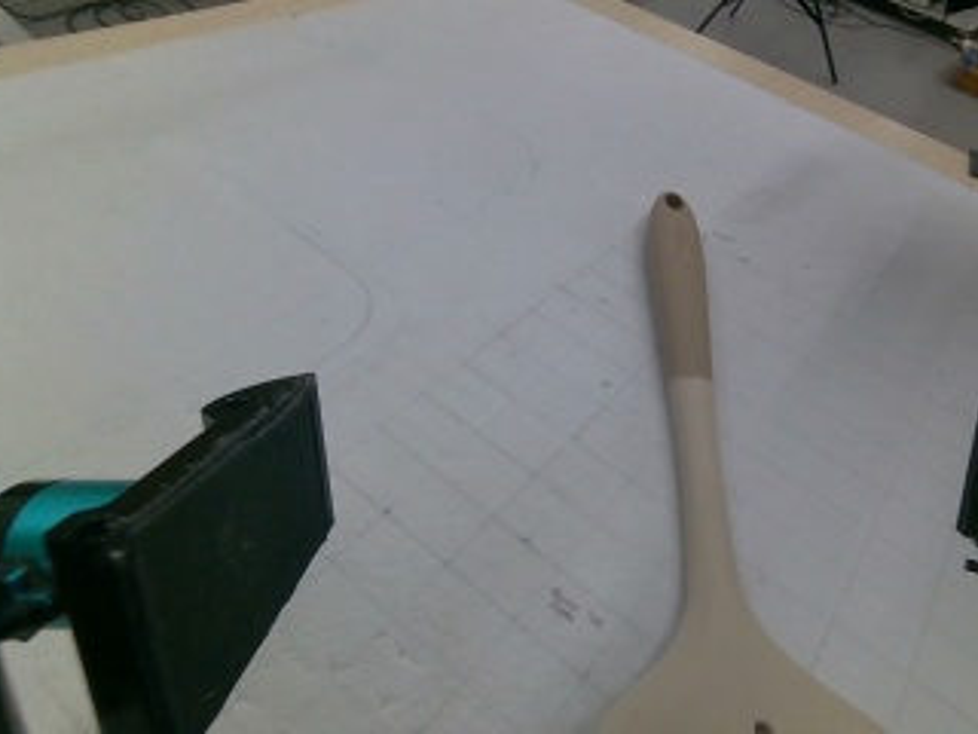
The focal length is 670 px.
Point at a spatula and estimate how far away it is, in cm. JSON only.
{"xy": [722, 686], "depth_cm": 17.5}
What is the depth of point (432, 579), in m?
0.180
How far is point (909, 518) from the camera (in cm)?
22.6
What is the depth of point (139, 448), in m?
0.190
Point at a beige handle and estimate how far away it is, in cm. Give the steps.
Pixel: (673, 252)
Endpoints: (652, 289), (704, 284)
Size in pixels = √((704 − 652)² + (289 − 284)²) = 52 px
Real size ≈ 2.1 cm
Depth = focal length × real size ÷ size in pixels = 670 × 2.1 ÷ 52 = 27.1 cm
